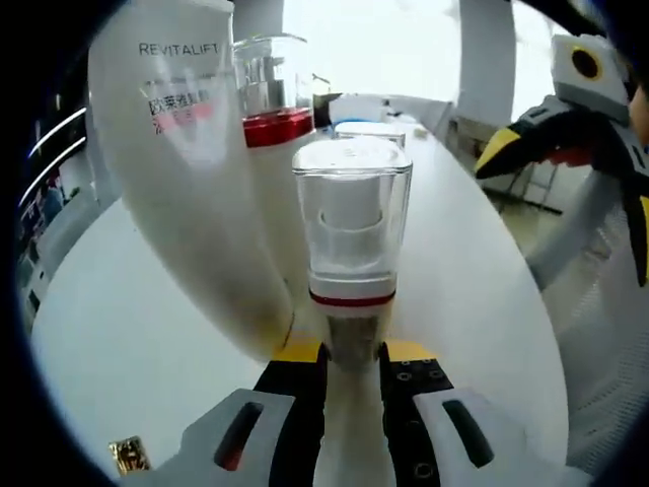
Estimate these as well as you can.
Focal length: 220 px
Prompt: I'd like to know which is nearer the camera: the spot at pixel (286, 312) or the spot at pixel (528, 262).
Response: The spot at pixel (286, 312).

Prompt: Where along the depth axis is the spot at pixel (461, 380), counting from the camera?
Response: Roughly 10.6 centimetres.

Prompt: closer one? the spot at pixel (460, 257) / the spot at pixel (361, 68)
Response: The spot at pixel (460, 257).

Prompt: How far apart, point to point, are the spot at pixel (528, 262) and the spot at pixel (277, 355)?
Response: Roughly 26.2 centimetres.

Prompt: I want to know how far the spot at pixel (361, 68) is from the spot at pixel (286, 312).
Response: Roughly 224.0 centimetres.

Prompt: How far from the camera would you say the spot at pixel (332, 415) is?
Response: Roughly 9.7 centimetres.

